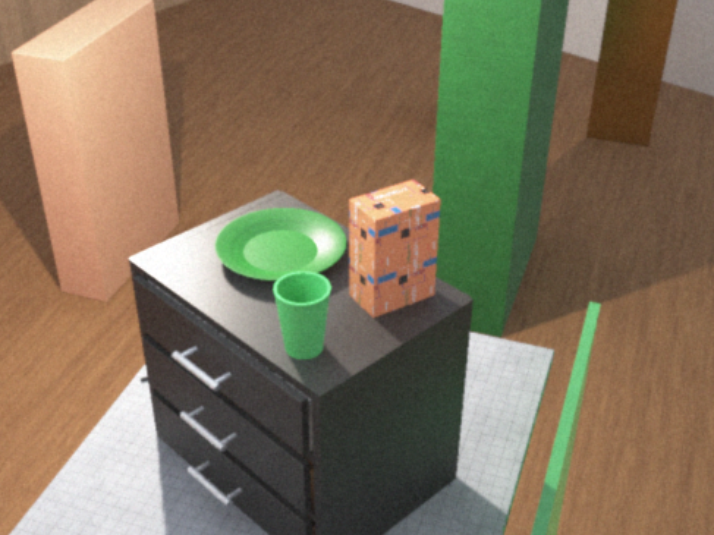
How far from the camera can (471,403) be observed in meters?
1.791

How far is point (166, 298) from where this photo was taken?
145.5 centimetres

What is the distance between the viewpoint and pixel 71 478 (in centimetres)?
163.0

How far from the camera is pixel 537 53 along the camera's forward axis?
8.395 ft

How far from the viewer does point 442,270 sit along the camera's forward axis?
2.977 metres

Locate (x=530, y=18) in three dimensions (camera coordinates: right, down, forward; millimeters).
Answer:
(431, -621, 2471)

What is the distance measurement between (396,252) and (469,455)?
499 mm

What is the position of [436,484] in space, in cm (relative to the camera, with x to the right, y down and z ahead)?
(12.9, 35.4, 159.6)

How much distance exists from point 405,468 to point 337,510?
0.143m

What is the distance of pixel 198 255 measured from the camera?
1.517m

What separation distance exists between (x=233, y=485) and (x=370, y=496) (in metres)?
0.228

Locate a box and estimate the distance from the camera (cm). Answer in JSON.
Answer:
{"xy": [393, 246], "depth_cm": 134.1}

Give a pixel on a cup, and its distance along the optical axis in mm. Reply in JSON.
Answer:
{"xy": [302, 317], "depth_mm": 1263}

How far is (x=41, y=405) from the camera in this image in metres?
2.777

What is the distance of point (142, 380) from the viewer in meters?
1.828

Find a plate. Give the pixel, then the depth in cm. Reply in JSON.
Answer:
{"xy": [280, 242], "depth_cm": 154.2}

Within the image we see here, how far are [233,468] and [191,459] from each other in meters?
0.140
